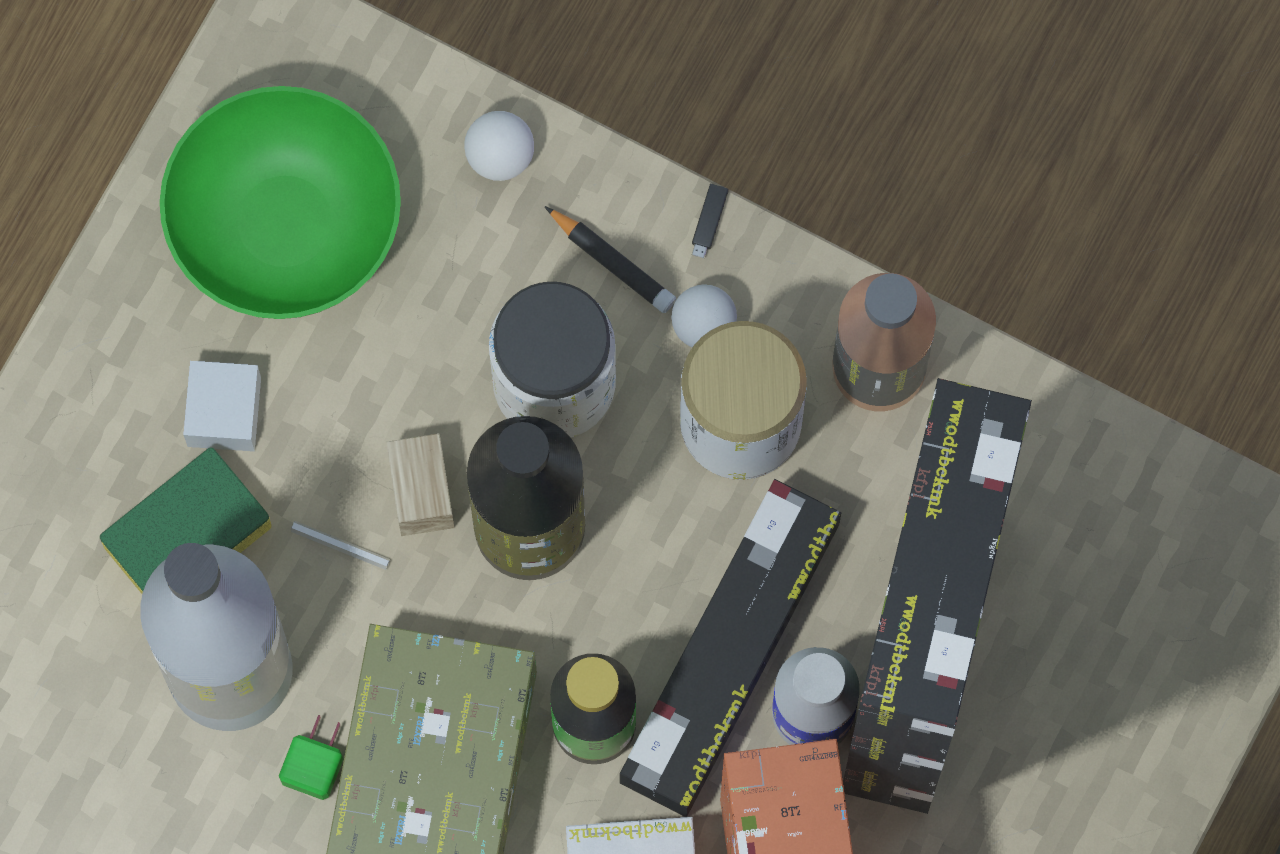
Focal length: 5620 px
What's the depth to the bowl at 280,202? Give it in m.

3.45 m

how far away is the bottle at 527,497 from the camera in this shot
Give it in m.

3.24 m

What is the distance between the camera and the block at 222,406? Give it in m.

3.40 m

